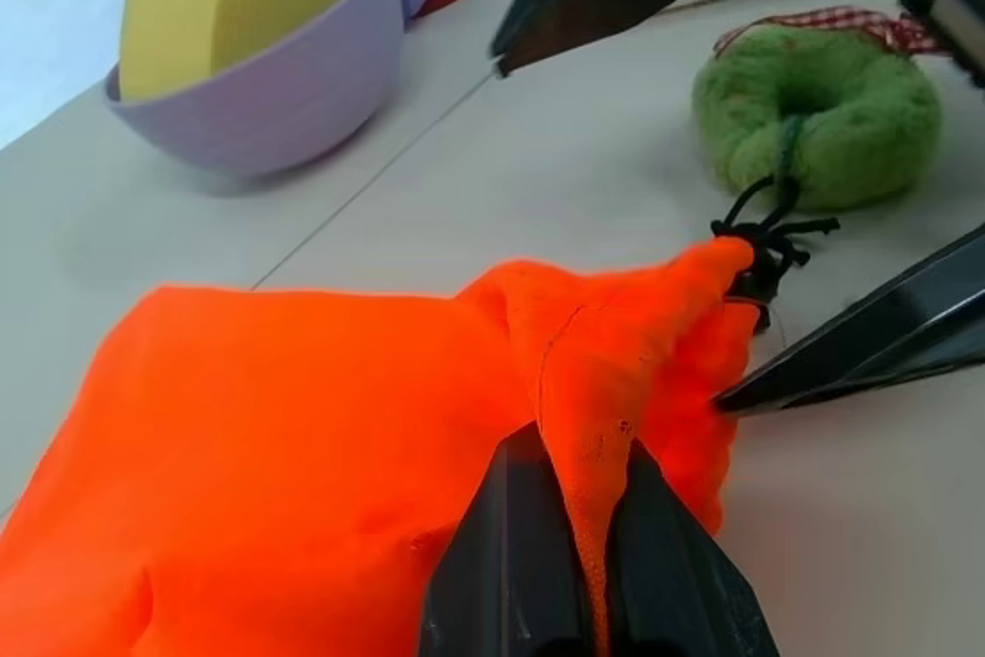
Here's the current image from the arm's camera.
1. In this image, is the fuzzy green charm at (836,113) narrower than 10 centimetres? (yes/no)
Yes.
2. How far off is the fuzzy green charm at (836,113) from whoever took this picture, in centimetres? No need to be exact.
About 18 centimetres.
